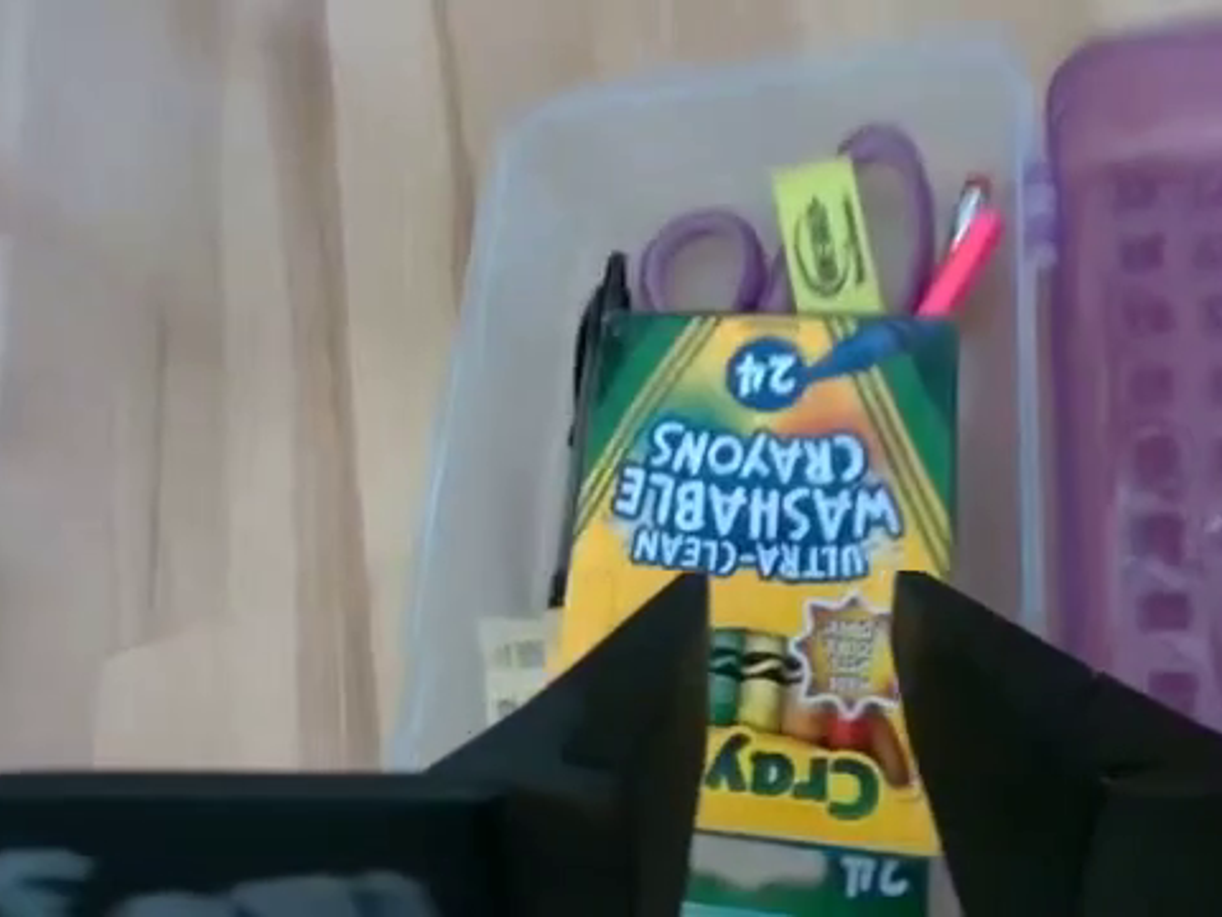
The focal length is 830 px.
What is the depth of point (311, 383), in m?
0.252
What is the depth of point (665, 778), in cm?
7.2
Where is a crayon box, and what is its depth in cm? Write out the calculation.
Position in the image: (762, 462)
Opposite edges: (741, 833), (768, 317)
Size in the image = √((768 − 741)² + (833 − 317)²) = 517 px
Real size ≈ 9.6 cm
Depth = focal length × real size / size in the image = 830 × 9.6 / 517 = 15.4 cm
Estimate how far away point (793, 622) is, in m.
0.148
